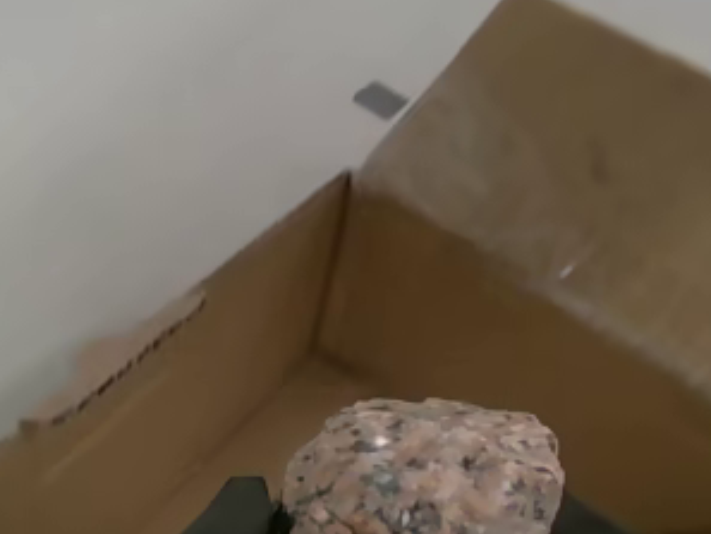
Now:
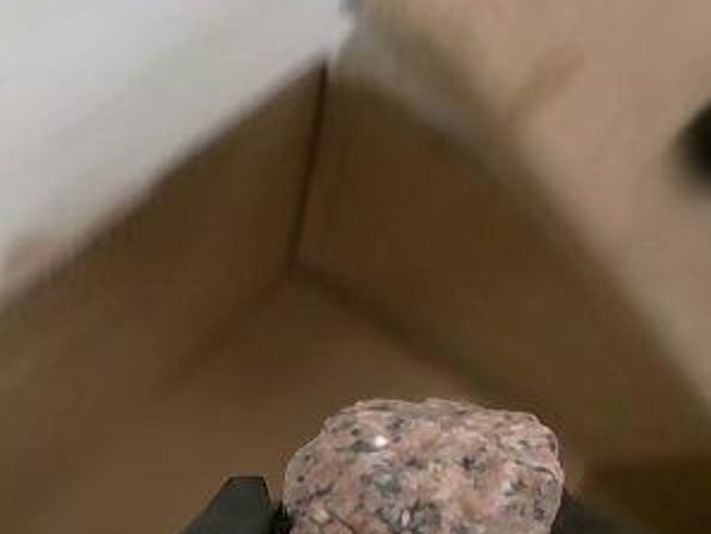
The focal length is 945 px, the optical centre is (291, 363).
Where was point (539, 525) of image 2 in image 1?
on the gripper
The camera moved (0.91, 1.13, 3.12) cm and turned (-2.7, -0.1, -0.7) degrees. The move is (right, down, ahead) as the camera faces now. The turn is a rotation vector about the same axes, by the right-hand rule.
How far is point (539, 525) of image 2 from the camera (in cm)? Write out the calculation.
Match in image 1: it moves with the camera, so can't triangulate
Estimated depth: about 8.7 cm
